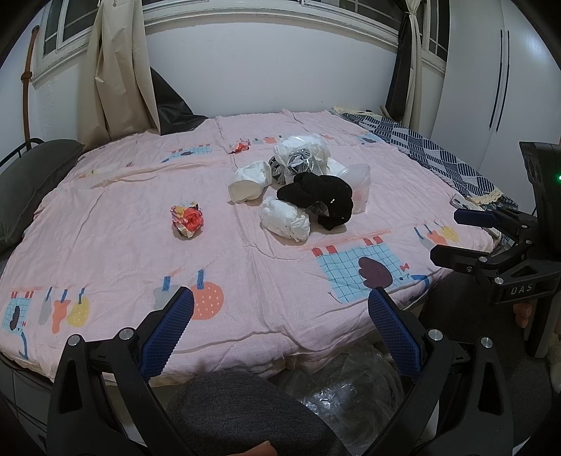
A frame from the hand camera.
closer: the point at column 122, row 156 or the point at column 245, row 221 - The point at column 245, row 221
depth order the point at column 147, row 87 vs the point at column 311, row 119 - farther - The point at column 311, row 119
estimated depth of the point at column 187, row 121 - 75.6 cm
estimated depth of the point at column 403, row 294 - 22.7 cm
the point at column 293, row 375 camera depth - 33.6 cm
